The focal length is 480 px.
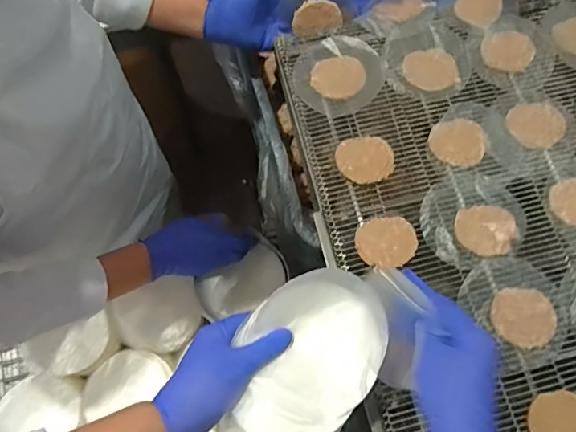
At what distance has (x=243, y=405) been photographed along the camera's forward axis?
0.433 meters

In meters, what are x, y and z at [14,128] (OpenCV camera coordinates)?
(-0.244, -0.079, 0.440)

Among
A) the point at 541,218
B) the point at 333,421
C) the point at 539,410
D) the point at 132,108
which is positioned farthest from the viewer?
the point at 132,108

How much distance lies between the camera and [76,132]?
0.513 metres

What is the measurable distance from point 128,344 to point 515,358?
55.0 cm

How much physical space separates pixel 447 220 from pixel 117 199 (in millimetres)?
452

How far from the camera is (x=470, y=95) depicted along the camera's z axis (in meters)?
0.639

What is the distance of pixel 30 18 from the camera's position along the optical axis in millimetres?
466

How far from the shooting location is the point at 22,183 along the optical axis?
47.4 cm

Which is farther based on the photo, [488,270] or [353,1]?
[353,1]

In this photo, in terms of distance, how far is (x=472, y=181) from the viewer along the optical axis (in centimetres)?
60.2

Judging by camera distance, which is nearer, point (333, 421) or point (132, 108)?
point (333, 421)

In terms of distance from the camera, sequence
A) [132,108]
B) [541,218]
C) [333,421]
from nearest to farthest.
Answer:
[333,421], [541,218], [132,108]

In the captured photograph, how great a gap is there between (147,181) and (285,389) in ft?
1.482

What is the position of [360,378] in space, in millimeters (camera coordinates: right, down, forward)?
(65, 146, 431)

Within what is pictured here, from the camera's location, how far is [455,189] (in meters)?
0.601

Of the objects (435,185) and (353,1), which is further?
(353,1)

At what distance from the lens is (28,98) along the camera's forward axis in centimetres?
44.6

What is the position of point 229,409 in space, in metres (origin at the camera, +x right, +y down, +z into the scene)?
(-0.052, 0.172, 0.429)

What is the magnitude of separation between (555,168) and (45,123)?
58.8 cm

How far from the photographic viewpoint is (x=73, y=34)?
0.526 metres

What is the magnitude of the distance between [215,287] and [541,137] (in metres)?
0.506

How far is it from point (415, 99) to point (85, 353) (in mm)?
610
